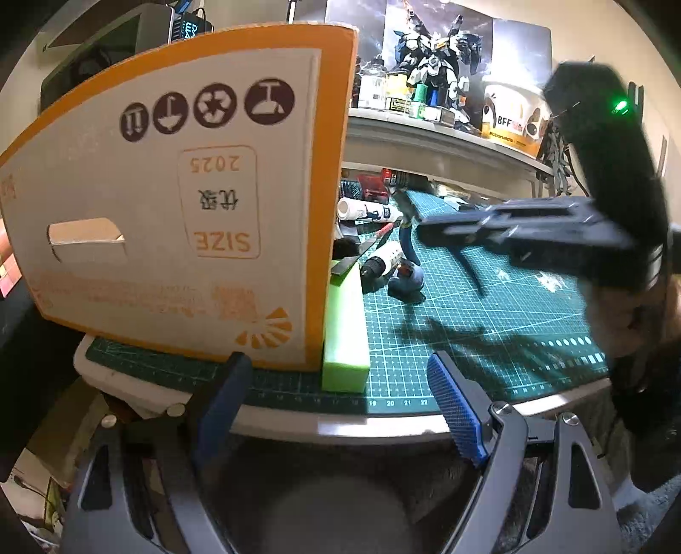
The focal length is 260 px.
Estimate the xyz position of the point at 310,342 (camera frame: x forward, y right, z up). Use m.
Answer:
(0.125, -0.014, -0.027)

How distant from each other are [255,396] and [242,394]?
32mm

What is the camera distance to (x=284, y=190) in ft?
0.260

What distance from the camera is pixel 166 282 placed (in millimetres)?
101

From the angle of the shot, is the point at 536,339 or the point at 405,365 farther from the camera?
the point at 536,339

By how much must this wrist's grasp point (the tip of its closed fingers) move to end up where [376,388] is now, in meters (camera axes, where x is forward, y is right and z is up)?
(0.008, 0.020, -0.022)

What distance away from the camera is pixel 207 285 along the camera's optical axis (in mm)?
102

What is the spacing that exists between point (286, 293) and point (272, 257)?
1.8 centimetres

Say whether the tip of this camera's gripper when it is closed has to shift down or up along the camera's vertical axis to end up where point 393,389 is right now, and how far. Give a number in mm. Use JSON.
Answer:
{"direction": "down", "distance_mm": 23}

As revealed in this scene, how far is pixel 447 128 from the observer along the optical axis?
1.285 feet

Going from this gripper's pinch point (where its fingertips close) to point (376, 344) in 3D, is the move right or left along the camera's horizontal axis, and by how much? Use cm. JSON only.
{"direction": "right", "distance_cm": 2.4}

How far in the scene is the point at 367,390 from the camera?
137 mm

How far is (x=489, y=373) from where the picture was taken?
150mm

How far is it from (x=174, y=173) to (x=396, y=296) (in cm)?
17.4

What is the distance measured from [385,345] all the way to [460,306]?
0.277 ft

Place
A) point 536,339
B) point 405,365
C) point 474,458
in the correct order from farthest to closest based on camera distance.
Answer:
1. point 536,339
2. point 405,365
3. point 474,458

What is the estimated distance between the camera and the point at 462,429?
7.3 centimetres

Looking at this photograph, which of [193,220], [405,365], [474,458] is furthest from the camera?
[405,365]

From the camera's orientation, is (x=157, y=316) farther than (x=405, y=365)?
No

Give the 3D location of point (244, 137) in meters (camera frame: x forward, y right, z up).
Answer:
(0.067, -0.029, 0.045)

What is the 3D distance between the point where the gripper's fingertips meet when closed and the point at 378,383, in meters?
0.032

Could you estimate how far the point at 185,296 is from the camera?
0.106 m

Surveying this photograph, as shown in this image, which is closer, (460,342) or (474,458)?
(474,458)

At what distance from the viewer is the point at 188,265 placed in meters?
0.096

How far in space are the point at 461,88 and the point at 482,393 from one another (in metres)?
0.521

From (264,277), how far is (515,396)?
0.168 meters

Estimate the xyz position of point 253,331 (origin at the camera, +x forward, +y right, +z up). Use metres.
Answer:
(0.120, -0.041, -0.022)
